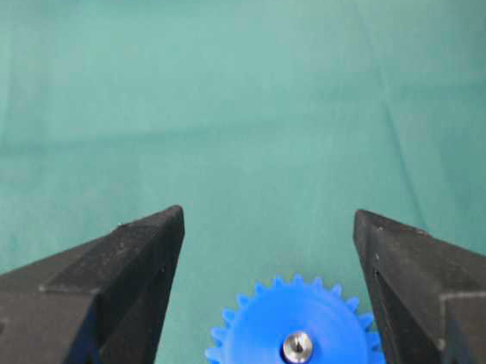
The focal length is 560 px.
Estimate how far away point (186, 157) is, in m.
0.334
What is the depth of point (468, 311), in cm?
9.1
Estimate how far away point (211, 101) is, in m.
0.356
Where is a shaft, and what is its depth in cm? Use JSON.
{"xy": [299, 346], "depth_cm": 22.6}
